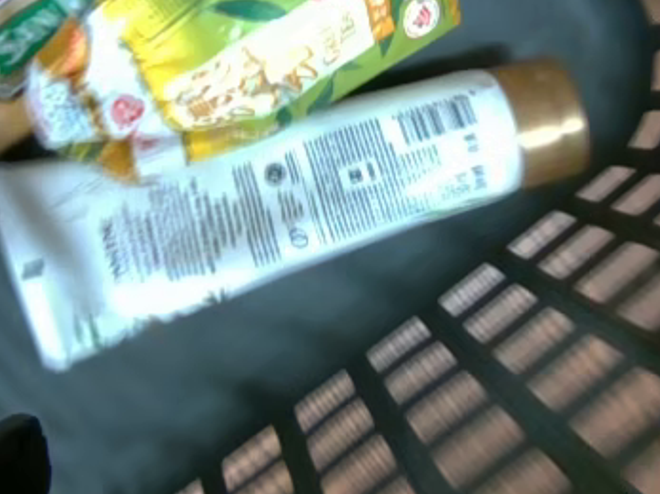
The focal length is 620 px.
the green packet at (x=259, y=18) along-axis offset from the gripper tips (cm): 11.5
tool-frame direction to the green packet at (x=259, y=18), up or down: up
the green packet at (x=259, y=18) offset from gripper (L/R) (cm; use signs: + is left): +2.5
